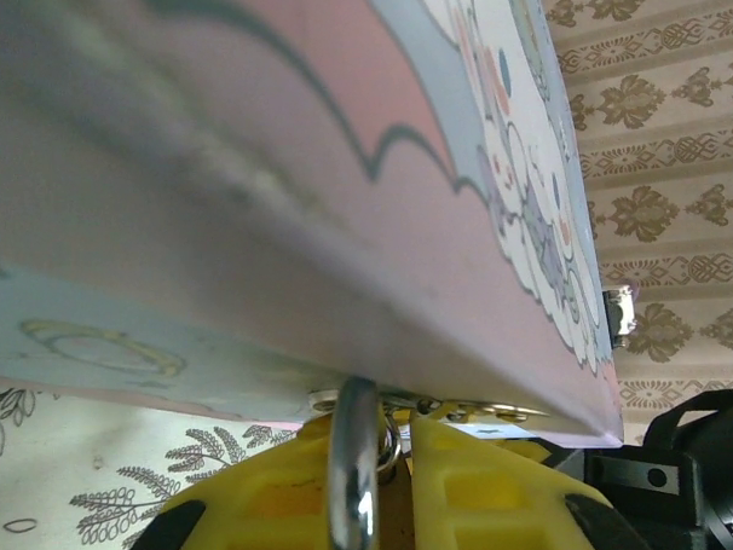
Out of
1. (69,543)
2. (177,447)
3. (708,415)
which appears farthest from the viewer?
(708,415)

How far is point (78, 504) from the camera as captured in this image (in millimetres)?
92

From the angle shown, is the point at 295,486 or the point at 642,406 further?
the point at 642,406

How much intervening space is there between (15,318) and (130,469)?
6.6cm

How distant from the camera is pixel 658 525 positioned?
15.5cm

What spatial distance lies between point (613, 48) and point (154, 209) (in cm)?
69.8

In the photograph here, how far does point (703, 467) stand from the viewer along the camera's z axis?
202mm

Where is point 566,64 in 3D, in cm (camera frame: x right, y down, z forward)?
(26.2, -27.6, 60.6)

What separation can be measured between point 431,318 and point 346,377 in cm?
2.1

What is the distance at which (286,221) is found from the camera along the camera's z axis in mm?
37

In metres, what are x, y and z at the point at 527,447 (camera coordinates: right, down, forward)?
(0.055, 0.059, 0.160)

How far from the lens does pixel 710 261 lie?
52.2cm

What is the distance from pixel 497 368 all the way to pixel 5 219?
5.8 cm

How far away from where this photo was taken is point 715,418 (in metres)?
0.210

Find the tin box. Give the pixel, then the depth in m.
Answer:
(288, 162), 0.036 m

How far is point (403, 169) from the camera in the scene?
0.050 meters

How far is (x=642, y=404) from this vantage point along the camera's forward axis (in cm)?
54.0

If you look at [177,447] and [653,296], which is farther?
[653,296]
